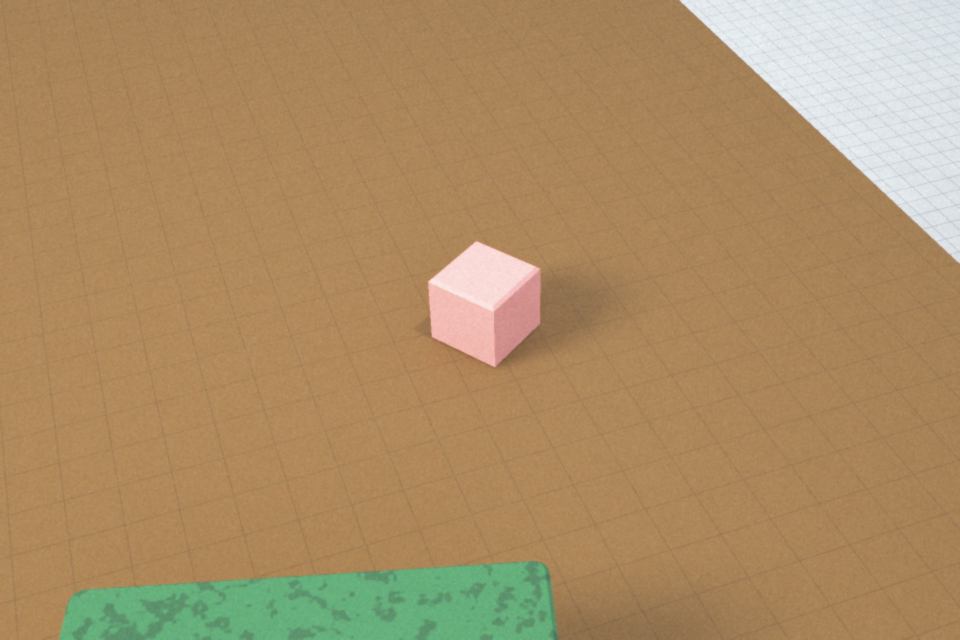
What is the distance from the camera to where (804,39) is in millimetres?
2396

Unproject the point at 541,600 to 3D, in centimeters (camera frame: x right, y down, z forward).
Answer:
(1.3, 6.0, 26.1)

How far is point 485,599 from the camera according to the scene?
0.262 metres

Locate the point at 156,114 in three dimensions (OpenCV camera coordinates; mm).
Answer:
(-128, -81, 481)

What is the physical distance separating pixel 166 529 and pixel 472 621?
10.4 centimetres

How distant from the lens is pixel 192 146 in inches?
18.22

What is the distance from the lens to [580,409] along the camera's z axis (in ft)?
1.155

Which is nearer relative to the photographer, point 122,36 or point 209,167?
point 209,167

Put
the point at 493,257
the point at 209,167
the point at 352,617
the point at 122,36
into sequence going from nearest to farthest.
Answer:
the point at 352,617 < the point at 493,257 < the point at 209,167 < the point at 122,36

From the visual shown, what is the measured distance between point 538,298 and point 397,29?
0.675 feet

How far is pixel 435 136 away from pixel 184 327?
13.2cm

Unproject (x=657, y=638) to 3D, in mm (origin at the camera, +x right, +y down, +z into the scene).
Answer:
(43, 77, 293)

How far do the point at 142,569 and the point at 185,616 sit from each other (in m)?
0.057

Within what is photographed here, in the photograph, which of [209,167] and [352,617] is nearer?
[352,617]

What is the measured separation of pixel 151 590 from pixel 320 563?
0.184 ft

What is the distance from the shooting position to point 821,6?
2.499m

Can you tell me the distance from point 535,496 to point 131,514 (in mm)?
109

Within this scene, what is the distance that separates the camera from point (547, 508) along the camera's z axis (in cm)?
32.4

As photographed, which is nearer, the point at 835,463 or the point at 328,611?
the point at 328,611

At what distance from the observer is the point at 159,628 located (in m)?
0.258

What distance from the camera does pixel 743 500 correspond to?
12.79 inches

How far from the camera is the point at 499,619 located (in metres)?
0.258

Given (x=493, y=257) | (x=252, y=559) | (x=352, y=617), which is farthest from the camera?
(x=493, y=257)
